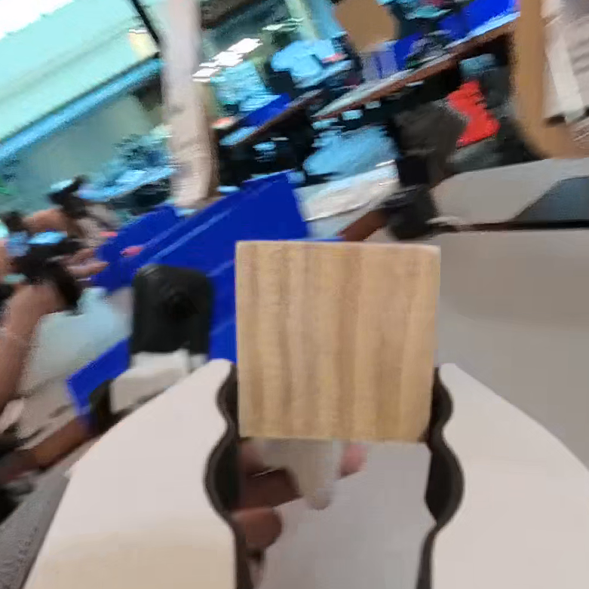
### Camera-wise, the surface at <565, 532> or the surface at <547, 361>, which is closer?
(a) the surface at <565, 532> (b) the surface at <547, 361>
(a)

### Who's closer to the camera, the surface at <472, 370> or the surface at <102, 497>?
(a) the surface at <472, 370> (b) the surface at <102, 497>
(b)

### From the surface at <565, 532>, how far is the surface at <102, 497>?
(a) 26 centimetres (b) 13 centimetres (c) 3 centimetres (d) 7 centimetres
(d)

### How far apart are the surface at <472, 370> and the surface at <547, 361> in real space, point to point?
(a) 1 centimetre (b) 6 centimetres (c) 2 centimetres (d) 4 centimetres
(b)

